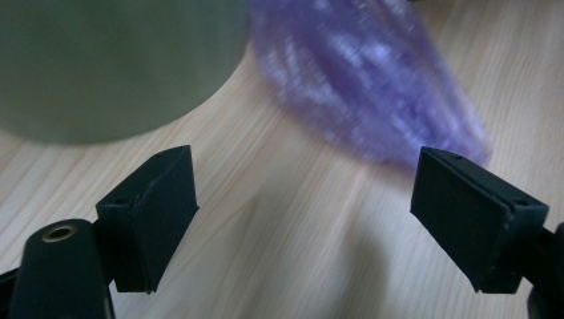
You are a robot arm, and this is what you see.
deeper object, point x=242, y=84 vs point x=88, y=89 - point x=242, y=84
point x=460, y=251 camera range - 7.0 centimetres
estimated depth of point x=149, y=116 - 13.4 centimetres
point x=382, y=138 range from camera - 13.9 centimetres
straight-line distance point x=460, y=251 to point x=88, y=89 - 13.5 centimetres
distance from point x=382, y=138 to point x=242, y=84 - 7.9 centimetres
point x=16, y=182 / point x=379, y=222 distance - 16.2 centimetres
